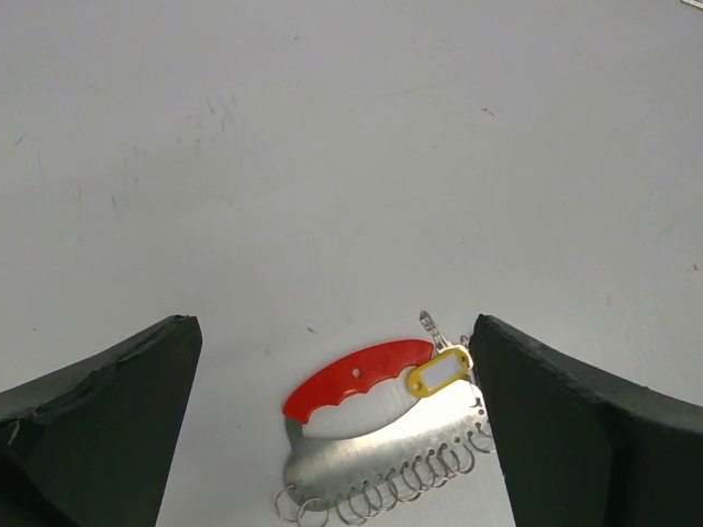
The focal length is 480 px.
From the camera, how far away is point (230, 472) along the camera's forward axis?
0.332 m

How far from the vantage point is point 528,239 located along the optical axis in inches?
14.70

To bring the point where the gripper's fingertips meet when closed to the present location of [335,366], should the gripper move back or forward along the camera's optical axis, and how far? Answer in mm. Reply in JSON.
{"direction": "forward", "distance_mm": 201}

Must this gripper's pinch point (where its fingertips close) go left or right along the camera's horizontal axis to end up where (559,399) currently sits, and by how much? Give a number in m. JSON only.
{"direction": "right", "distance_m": 0.046}

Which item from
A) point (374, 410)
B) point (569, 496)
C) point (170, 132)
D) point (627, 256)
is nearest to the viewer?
point (569, 496)

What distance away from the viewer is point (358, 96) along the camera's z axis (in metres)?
0.407

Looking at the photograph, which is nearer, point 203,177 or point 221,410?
point 221,410

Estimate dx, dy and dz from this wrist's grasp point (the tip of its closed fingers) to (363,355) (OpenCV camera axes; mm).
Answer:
(14, 48, 203)

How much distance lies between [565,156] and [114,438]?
0.390 metres

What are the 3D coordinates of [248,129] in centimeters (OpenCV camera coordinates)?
(-8.7, -11.3, 40.1)

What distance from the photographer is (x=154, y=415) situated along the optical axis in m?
0.114

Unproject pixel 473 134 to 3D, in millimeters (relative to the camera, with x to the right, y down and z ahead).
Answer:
(101, -106, 396)

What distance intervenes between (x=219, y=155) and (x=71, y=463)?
345 mm

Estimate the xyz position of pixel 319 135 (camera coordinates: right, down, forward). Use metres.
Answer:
(-0.027, -0.107, 0.398)

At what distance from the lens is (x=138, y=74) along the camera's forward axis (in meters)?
0.416

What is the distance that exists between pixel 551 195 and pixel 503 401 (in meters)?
0.300

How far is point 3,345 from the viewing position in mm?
355

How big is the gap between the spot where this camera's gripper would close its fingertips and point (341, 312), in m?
0.212

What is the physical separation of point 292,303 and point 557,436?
0.927ft

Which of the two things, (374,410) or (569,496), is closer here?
(569,496)

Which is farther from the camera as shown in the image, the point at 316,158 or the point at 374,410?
the point at 316,158

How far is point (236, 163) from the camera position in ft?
1.289

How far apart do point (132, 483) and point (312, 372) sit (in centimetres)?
25.0

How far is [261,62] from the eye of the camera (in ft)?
1.367

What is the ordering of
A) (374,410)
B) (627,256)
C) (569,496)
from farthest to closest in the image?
1. (627,256)
2. (374,410)
3. (569,496)

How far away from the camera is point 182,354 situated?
0.136 metres

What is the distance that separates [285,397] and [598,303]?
243mm
